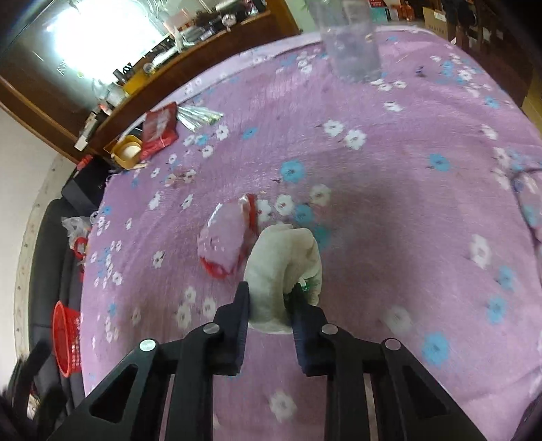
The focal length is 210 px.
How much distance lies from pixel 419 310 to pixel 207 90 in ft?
1.753

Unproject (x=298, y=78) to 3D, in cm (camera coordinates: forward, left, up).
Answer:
(28.2, -4.5, 23.0)

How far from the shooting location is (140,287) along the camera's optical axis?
9.13 inches

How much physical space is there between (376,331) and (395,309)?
0.021m

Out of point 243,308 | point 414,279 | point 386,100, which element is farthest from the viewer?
point 386,100

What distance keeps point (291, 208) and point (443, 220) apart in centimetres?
13.9

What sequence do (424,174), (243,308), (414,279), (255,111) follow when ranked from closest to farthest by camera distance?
(243,308), (414,279), (424,174), (255,111)

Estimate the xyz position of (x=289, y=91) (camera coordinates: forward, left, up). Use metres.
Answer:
(0.274, -0.029, 0.196)

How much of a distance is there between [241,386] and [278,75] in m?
0.439

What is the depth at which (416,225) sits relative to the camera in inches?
5.52

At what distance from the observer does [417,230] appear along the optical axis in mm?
139

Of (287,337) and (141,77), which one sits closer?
(287,337)

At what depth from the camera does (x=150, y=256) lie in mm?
245

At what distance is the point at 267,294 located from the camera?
3.94 inches

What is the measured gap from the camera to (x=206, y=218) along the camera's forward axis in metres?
0.228

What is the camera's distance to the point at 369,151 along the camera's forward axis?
0.604 ft

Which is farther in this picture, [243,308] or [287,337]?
[287,337]

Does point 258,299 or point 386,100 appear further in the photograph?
point 386,100

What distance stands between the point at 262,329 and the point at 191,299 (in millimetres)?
120

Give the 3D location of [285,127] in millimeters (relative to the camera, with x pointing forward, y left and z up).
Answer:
(241, -18, 114)

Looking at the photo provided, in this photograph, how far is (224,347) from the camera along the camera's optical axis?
6.8 centimetres

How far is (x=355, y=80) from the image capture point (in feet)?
0.777

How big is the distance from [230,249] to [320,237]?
0.075 meters
